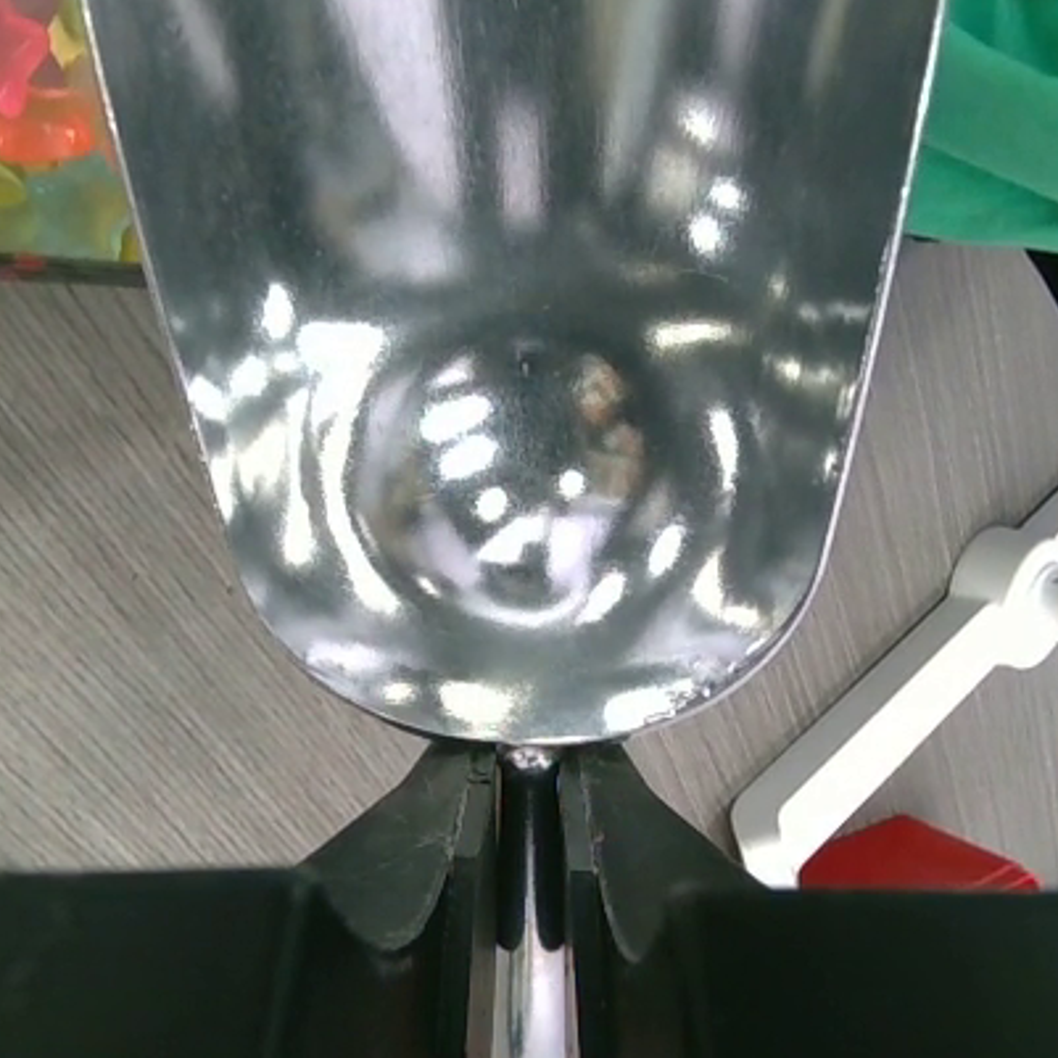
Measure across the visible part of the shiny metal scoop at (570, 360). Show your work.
Physical size ≈ 5.9 cm
Edge pixels: (178, 360), (866, 360)
Size in the image = 866 - 178 = 688 px
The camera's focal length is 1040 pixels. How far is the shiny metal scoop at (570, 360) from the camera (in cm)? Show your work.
Distance from the camera = focal length · physical size / size in the image = 1040 · 5.9 / 688 = 8.9 cm
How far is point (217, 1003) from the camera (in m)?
0.031
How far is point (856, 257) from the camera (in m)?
0.083
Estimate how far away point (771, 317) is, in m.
0.086
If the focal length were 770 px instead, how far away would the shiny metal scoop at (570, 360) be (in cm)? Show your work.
Distance from the camera = focal length · physical size / size in the image = 770 · 5.9 / 688 = 6.6 cm
